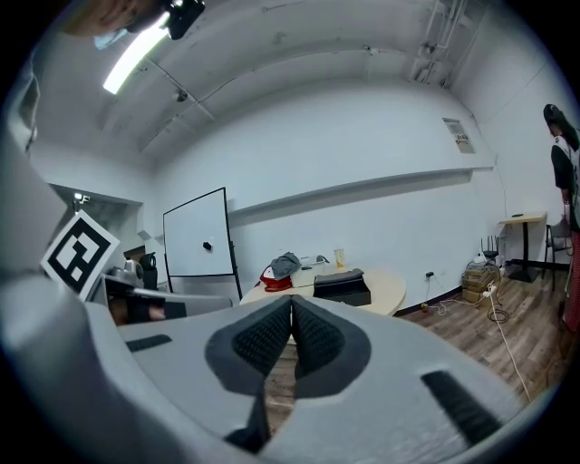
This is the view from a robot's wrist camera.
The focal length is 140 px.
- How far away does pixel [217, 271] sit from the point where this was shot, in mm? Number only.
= 1268
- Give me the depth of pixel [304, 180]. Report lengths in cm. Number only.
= 126.0
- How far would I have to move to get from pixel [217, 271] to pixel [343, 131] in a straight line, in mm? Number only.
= 1942
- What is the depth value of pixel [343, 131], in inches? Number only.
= 46.7
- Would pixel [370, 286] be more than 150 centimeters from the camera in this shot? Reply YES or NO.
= NO
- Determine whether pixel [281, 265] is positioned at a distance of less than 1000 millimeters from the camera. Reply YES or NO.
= YES
